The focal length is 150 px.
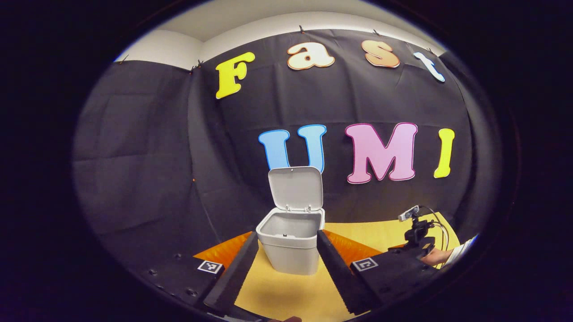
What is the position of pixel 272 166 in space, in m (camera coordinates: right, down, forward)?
(-0.074, 0.009, 0.740)

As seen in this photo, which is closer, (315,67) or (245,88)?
(315,67)

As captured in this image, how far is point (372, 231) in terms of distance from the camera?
0.60 metres

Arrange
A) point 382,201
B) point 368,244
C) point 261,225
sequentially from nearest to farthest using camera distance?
point 261,225 < point 368,244 < point 382,201

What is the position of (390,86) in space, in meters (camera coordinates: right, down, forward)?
(0.487, -0.418, 0.438)

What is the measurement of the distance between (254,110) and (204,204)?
692 mm

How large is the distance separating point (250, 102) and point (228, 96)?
16.7 cm

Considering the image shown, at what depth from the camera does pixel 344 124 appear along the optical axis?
57.0 cm

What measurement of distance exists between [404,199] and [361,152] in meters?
0.41

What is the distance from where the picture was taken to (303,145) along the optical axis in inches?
25.85

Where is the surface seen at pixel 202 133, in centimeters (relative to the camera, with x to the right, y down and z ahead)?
(-51.7, -22.0, 75.4)

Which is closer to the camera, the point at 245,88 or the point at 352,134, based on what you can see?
the point at 352,134

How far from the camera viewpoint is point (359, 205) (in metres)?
0.67

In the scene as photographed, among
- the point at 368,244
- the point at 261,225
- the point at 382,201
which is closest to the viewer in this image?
the point at 261,225

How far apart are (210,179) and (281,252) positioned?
654mm

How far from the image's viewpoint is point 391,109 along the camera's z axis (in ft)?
1.55

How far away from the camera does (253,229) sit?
963 millimetres

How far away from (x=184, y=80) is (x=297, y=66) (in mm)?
750

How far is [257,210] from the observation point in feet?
2.94

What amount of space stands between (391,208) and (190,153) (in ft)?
3.97

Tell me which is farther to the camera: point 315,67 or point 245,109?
point 245,109

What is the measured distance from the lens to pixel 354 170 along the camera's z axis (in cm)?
60.9

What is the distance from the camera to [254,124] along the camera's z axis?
708 millimetres
